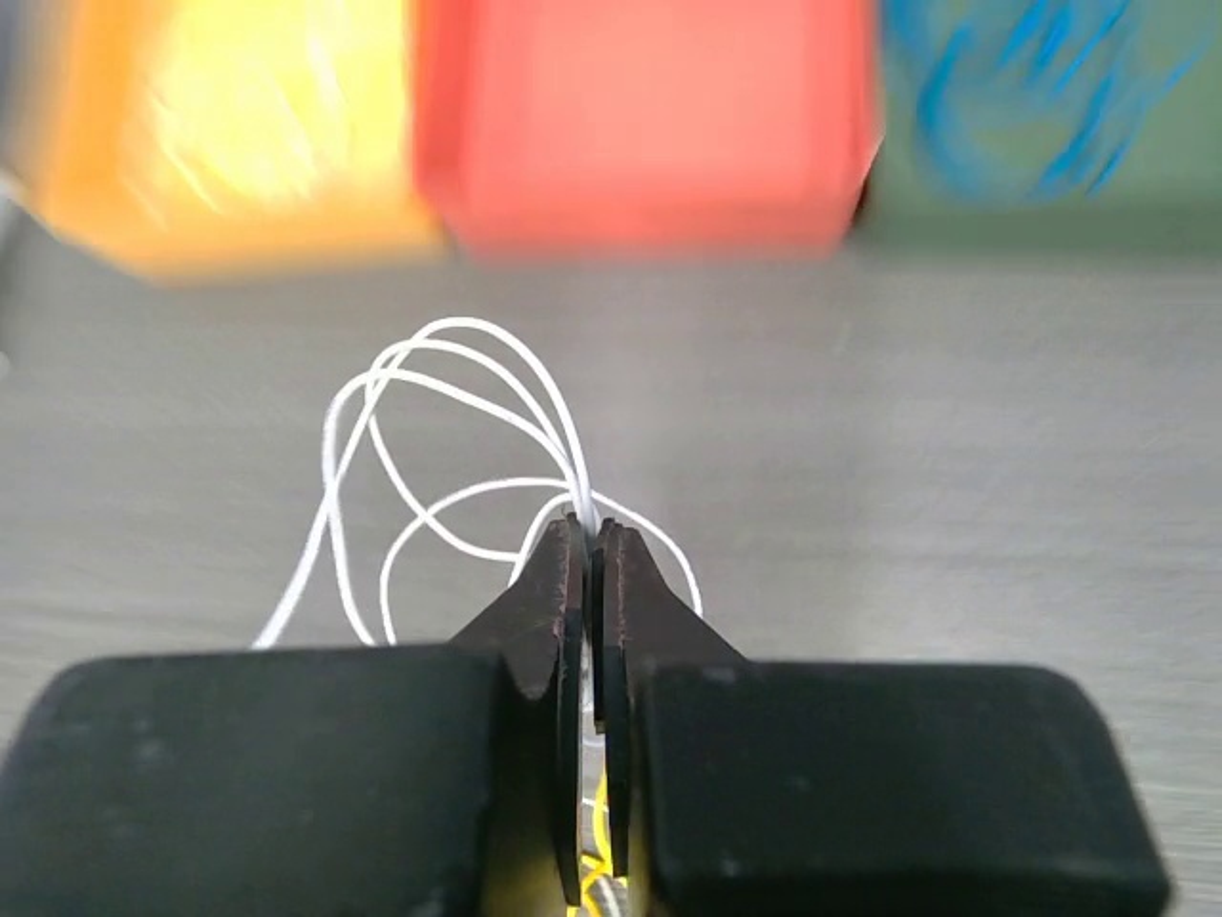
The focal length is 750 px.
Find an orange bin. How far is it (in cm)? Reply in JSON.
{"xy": [583, 123], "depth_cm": 37.0}
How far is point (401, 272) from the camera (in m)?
0.372
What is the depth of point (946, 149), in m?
0.335
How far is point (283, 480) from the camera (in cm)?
36.2
